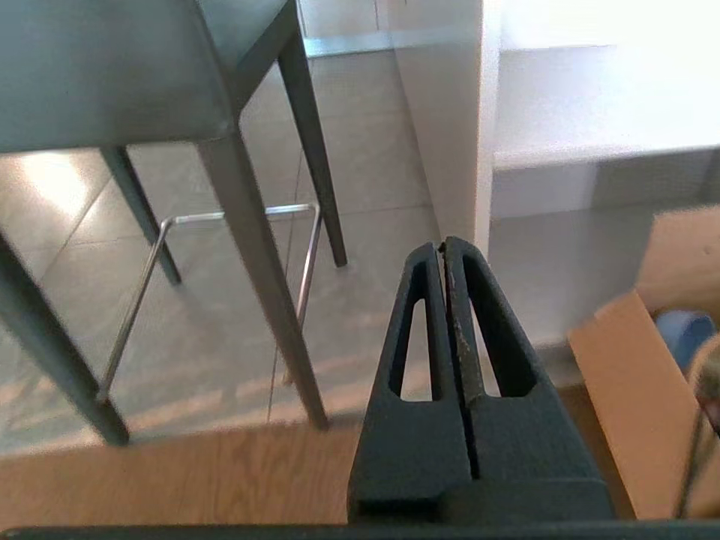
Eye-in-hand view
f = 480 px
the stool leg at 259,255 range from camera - 58 cm
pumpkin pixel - not in this picture
